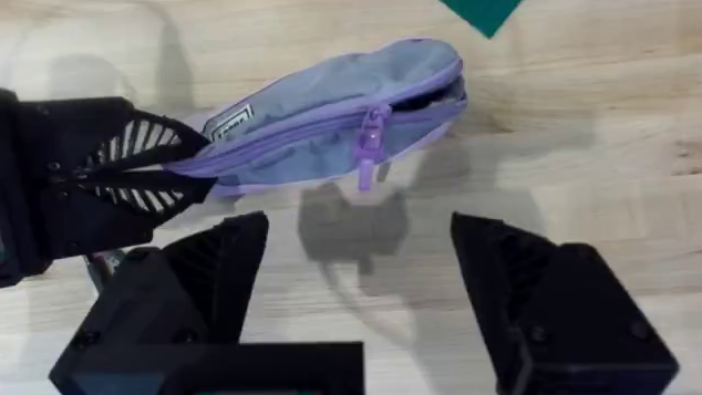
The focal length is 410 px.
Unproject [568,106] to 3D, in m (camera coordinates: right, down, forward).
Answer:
(0.169, -0.071, 0.311)

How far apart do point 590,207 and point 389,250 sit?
0.161 metres

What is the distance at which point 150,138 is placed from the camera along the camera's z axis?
9.60 inches

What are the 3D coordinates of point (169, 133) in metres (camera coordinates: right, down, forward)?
(-0.111, -0.039, 0.249)

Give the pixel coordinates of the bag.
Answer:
[319,120]

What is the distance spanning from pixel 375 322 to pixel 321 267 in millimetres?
64

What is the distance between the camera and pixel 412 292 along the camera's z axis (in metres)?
0.332

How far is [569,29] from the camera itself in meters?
0.309

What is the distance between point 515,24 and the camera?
313mm

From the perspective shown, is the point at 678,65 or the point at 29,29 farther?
the point at 29,29

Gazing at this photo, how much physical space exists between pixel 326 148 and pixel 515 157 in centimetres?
15.9

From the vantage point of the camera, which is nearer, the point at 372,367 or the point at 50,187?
the point at 50,187

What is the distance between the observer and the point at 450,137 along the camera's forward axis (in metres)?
0.323

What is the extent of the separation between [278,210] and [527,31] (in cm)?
24.6

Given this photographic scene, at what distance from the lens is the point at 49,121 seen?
0.720 ft

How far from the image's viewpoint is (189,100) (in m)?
0.345

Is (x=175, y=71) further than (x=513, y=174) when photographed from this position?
Yes

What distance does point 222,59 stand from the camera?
0.340 metres
